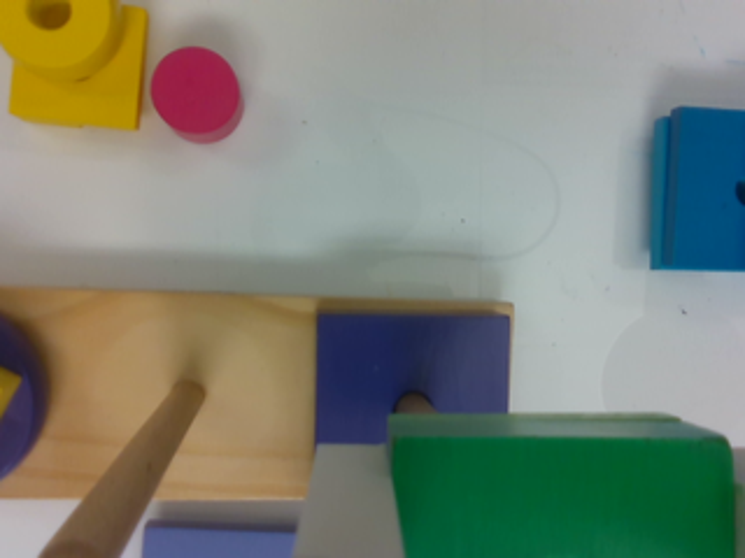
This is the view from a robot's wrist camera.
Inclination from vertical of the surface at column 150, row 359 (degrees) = 89
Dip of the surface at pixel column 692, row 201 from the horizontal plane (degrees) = 1
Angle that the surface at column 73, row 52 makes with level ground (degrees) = 3
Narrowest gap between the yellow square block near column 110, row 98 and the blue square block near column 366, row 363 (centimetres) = 10.7
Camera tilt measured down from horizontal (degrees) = 84
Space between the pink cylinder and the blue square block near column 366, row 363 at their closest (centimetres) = 8.4
